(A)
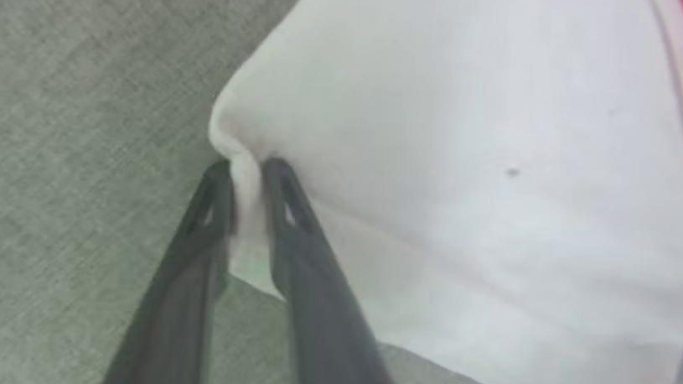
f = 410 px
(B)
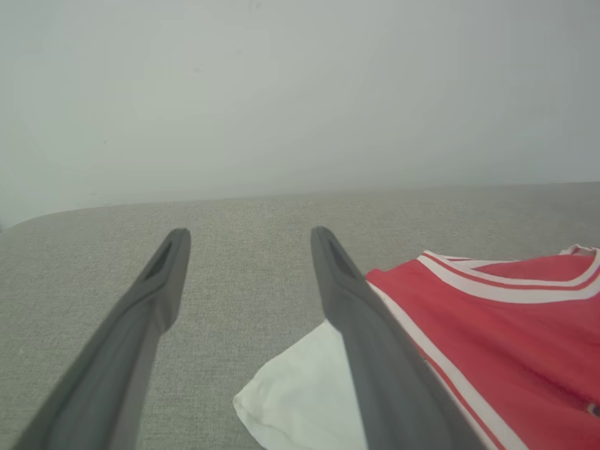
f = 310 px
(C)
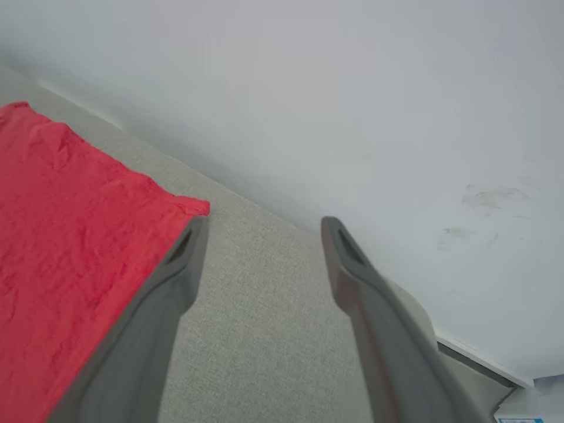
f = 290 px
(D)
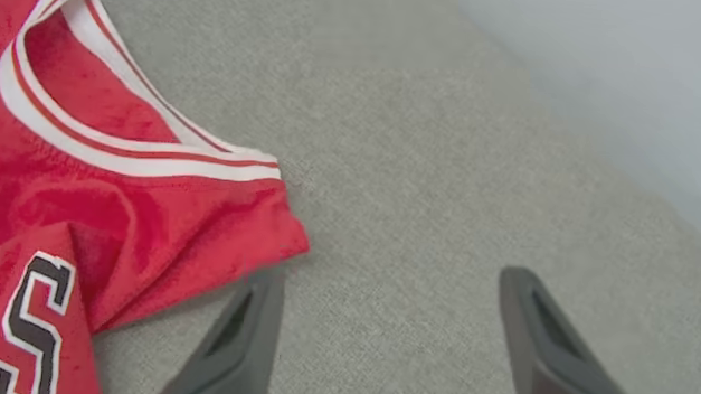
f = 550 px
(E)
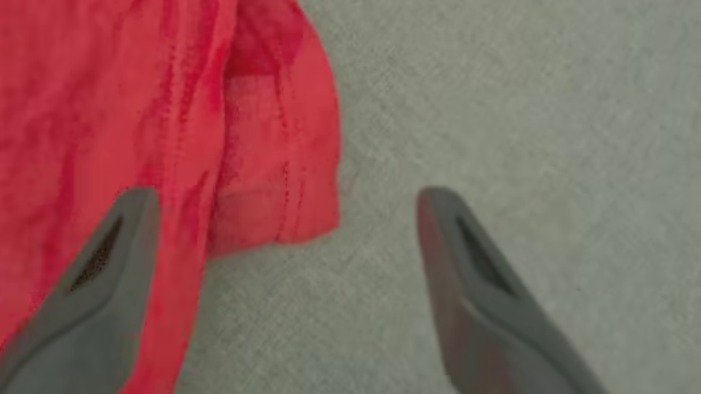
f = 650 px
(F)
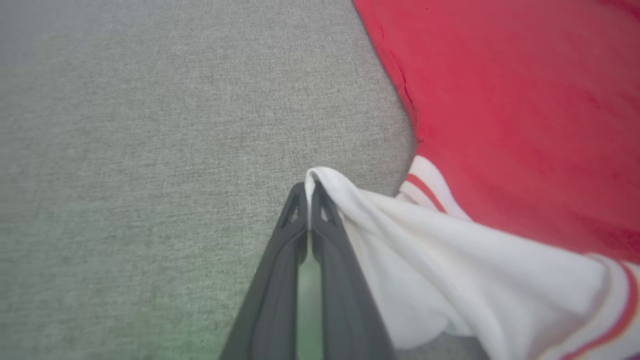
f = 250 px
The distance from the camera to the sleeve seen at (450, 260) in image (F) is 9.3 cm.
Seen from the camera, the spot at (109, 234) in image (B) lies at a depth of 35.3 cm.
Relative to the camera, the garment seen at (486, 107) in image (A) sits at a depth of 10.0 cm.
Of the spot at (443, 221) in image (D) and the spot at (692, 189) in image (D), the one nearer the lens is the spot at (443, 221) in image (D).
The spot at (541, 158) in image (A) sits 10.7 cm from the camera.
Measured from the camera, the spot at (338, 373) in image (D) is 26.3 cm away.
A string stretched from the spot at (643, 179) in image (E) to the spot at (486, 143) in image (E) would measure 7.3 cm.
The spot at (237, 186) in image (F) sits 11.2 cm from the camera.
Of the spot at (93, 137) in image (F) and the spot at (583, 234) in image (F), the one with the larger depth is the spot at (93, 137) in image (F).
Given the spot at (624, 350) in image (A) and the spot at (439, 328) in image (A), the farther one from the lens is the spot at (624, 350) in image (A).
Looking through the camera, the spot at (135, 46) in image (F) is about 16.4 cm away.
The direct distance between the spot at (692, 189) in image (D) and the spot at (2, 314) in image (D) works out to 59.9 cm.
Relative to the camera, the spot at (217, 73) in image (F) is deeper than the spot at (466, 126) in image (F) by 2.2 cm.
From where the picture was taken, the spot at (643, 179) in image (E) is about 27.1 cm away.
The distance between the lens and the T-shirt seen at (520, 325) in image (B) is 22.3 cm.
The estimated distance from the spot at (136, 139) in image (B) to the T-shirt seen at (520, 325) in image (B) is 62.7 cm.
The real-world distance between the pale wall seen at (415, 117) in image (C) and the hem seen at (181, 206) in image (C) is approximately 35.6 cm.
